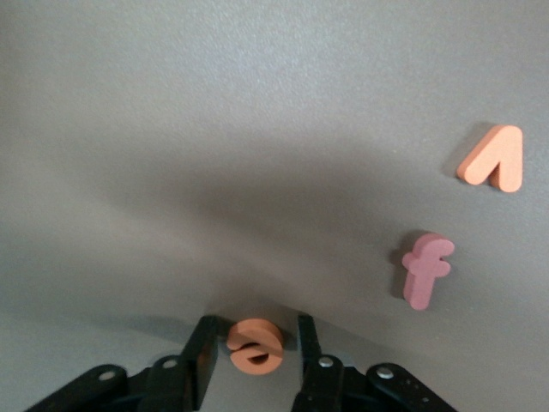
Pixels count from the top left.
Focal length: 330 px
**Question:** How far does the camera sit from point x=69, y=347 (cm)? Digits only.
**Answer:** 16.0

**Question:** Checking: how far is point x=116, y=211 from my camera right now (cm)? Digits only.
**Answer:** 14.0

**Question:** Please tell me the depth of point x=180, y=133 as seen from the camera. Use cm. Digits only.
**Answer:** 13.1

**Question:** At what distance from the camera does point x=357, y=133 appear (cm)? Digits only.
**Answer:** 12.9

